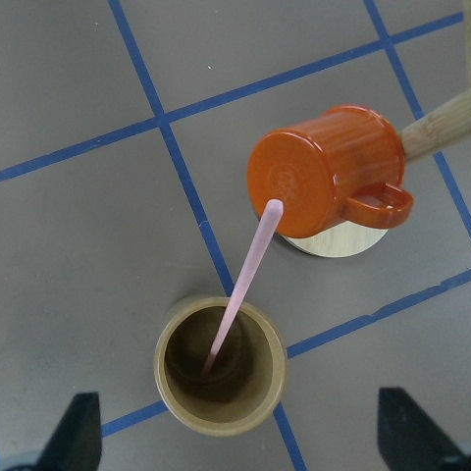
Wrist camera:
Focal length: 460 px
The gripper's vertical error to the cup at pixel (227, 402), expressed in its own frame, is 0.078 m down.
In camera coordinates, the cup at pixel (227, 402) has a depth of 0.322 m.
